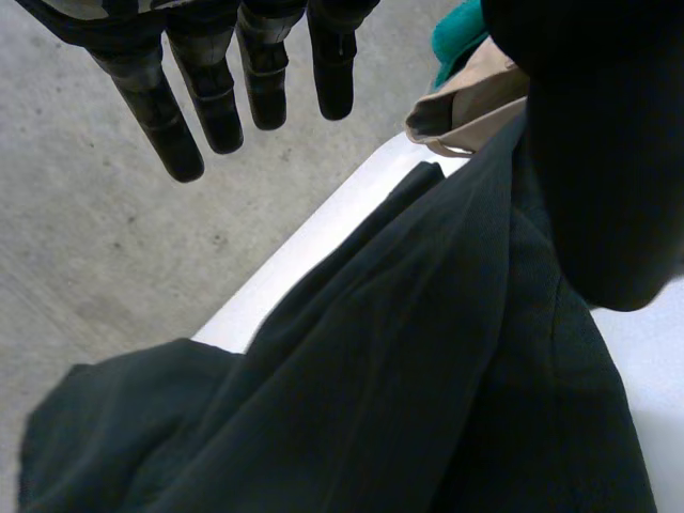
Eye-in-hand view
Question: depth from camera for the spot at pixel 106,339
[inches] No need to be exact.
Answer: 20 in

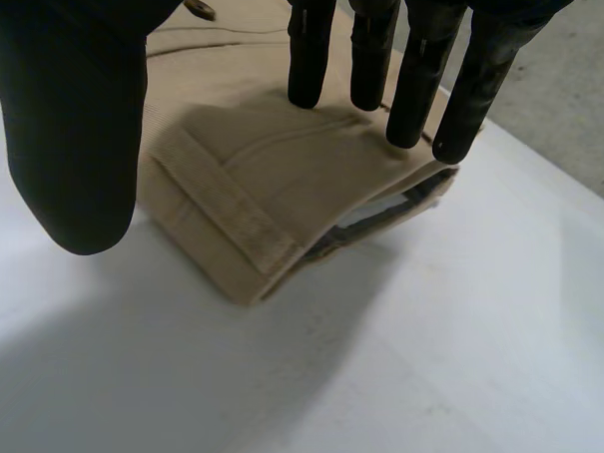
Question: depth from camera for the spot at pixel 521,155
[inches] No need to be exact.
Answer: 20 in

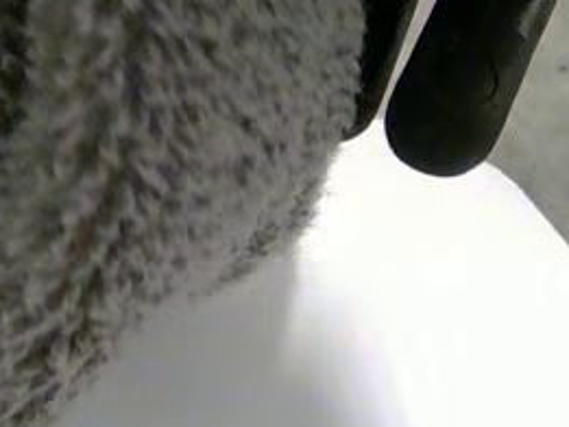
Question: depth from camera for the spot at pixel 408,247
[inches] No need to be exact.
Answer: 13 in

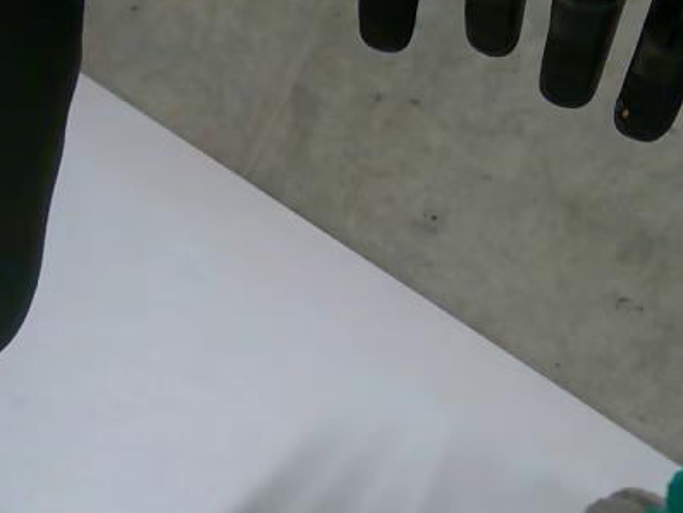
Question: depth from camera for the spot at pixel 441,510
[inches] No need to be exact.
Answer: 16 in

